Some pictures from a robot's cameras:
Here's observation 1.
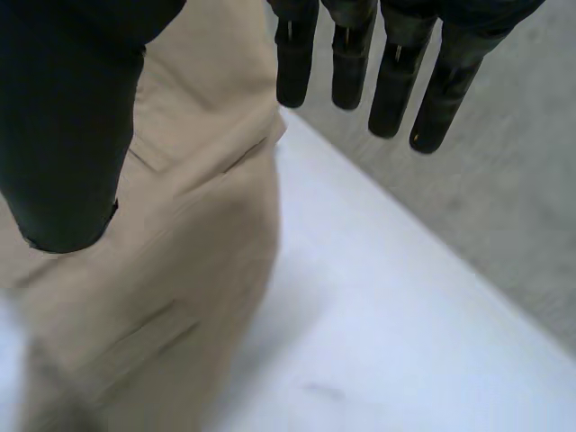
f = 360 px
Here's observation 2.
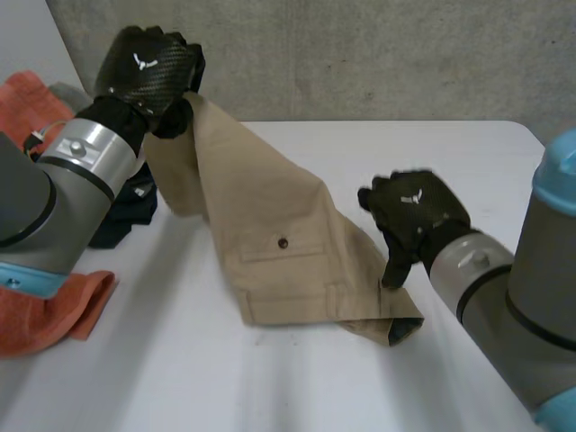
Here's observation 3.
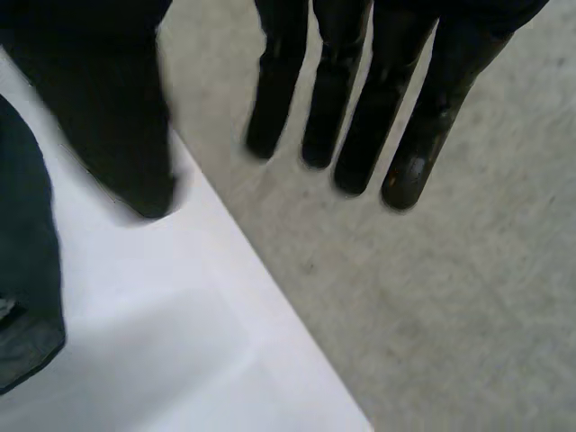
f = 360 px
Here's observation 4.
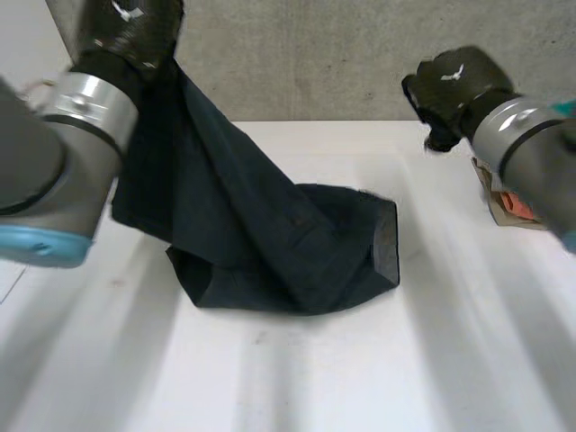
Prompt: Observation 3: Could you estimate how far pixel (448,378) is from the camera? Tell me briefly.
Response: Estimated at 574 mm.

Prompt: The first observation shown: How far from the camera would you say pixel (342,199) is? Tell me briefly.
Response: Close to 582 mm.

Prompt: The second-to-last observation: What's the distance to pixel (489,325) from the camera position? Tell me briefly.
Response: 550 mm, roughly.

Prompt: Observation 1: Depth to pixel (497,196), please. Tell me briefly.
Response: Roughly 632 mm from the viewpoint.

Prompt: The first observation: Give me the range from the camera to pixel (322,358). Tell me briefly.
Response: That's 308 mm.

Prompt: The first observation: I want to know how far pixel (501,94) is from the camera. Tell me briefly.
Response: It's roughly 600 mm from the lens.

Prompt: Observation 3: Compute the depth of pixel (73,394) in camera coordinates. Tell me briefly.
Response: Roughly 285 mm from the viewpoint.

